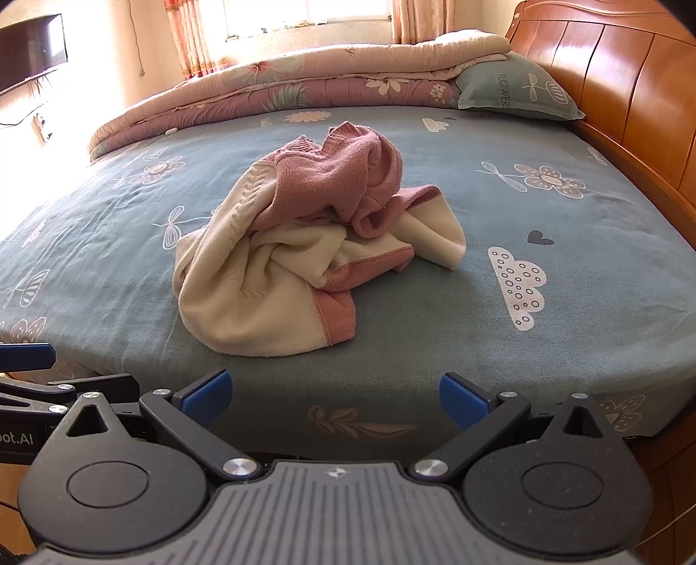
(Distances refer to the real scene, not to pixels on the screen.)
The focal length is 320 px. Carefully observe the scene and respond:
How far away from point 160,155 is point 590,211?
1.12m

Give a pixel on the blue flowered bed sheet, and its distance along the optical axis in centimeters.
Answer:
[565,270], 34.8 centimeters

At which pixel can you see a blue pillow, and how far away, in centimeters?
[513, 91], 74.0 centimeters

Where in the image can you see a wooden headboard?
(630, 87)

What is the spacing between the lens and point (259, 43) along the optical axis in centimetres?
199.4

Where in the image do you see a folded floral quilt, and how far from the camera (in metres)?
(304, 82), 0.953 metres

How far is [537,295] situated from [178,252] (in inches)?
17.17

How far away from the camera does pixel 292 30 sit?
191.9 cm

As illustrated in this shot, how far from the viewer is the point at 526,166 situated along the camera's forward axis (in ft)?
1.86

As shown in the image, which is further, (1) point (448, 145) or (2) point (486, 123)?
(2) point (486, 123)

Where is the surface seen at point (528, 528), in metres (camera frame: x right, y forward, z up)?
(0.032, 0.037, -0.038)

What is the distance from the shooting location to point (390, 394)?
0.28 metres

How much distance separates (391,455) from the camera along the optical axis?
12.54 inches

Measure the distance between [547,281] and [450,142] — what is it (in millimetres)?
468

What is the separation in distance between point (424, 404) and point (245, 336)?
17.5 centimetres

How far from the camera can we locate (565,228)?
1.332 feet

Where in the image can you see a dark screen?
(31, 47)

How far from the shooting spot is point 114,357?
0.32 meters

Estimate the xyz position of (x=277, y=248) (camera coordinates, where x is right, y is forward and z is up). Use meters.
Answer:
(-0.064, 0.337, 0.055)

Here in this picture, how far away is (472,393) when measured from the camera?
0.11 metres

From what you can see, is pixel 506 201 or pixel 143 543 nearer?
pixel 143 543

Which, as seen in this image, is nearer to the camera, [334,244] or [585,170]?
[334,244]
